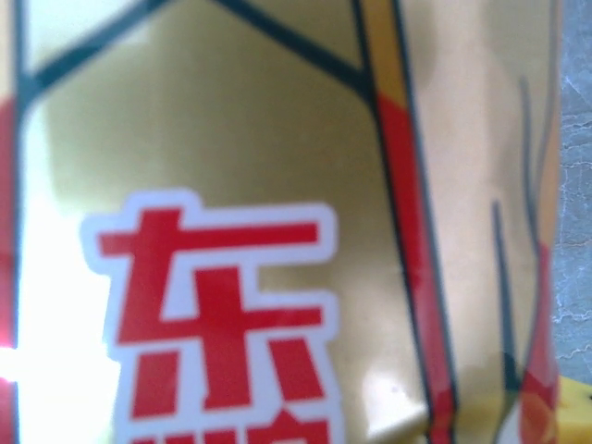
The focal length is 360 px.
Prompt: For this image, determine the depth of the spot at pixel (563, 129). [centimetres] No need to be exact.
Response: 16

